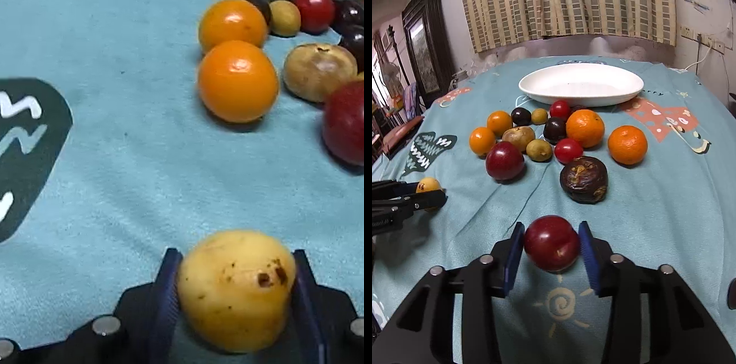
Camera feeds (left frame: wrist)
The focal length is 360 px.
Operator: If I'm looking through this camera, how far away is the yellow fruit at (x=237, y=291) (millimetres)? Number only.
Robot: 94
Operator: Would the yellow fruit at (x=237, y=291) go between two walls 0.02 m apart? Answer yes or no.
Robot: no
